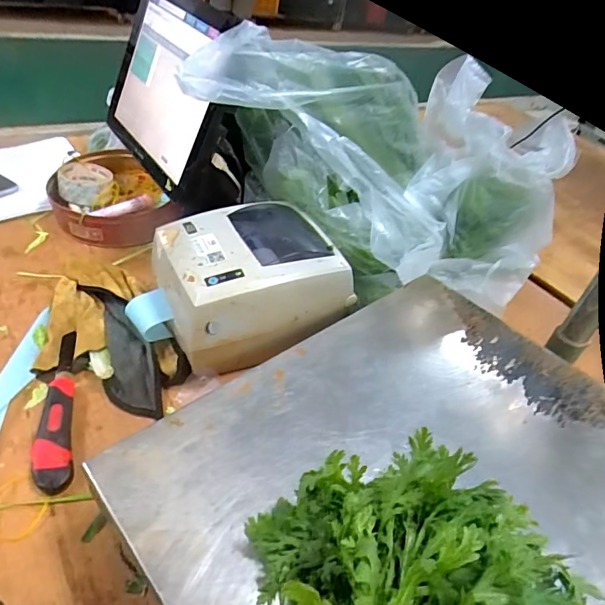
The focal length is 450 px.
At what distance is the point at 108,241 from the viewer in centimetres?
80.7

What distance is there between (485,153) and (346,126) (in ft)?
0.654

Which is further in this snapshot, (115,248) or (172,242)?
(115,248)

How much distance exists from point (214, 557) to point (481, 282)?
0.515 metres

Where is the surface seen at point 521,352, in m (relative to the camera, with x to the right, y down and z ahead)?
(0.271, 0.061, 0.561)

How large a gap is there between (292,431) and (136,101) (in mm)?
804

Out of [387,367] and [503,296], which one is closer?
[387,367]

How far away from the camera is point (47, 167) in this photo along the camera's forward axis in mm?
1043

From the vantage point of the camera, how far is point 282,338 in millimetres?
629

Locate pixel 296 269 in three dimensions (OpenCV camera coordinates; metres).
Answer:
(-0.008, -0.044, 0.597)

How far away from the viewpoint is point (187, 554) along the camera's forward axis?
339mm

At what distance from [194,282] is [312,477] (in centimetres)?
30.2

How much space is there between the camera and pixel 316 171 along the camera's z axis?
70.4 cm

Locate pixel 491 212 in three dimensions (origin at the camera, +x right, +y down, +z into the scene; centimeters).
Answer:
(26.5, -12.6, 63.6)

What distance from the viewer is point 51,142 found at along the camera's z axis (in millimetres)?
1015

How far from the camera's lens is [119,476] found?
1.243 ft

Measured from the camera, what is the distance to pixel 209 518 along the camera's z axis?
36.2 centimetres

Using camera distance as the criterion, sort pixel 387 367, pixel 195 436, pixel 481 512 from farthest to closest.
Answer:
pixel 387 367 > pixel 195 436 > pixel 481 512

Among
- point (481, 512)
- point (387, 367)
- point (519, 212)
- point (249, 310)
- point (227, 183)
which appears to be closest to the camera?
point (481, 512)

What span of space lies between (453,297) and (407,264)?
0.079 metres

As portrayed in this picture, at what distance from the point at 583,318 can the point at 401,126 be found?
0.368m

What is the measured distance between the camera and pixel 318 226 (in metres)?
0.696

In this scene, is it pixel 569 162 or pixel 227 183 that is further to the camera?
pixel 227 183
